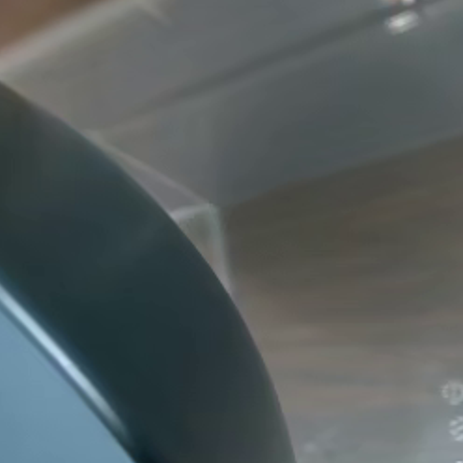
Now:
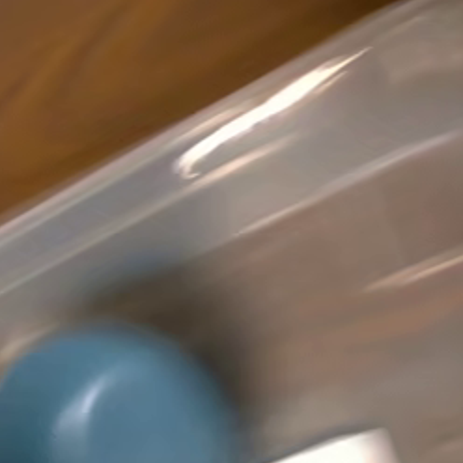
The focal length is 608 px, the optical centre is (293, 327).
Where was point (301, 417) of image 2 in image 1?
out of view
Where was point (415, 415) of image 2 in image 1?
out of view
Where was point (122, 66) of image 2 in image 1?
out of view
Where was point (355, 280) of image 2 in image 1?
out of view
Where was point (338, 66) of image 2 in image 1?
out of view
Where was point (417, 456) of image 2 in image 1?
out of view
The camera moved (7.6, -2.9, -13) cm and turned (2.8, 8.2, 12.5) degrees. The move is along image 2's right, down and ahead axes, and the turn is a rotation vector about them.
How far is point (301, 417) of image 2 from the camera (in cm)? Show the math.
In image 1: out of view, so can't triangulate
Estimated depth ≈ 37.6 cm
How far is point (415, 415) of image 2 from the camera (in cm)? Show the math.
In image 1: out of view, so can't triangulate
Estimated depth ≈ 35.9 cm
